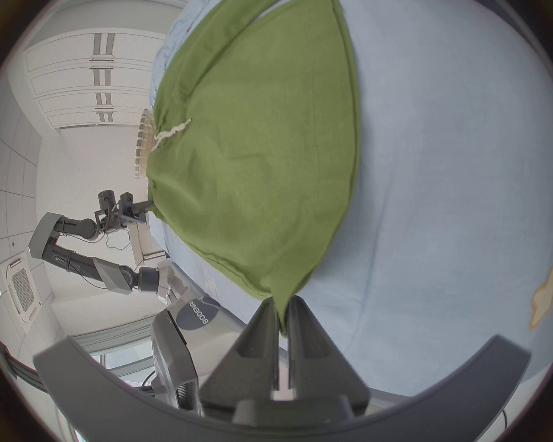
Give the depth of the spot at (x=377, y=341) relative to the camera.
1. 2.7 inches 2. 0.6 inches 3. 1.3 inches
1

Checking: how far is the spot at (x=220, y=187) from my camera right now?
1. 3.0 inches 2. 5.9 inches
2

What's the straight distance from the spot at (x=413, y=203) over to the spot at (x=212, y=202)?
1. 6.5 inches 2. 12.0 inches
1

Estimate how far from the lens the spot at (x=378, y=309) is.
1. 4.1 inches 2. 6.2 inches 3. 9.3 inches 4. 2.7 inches
4

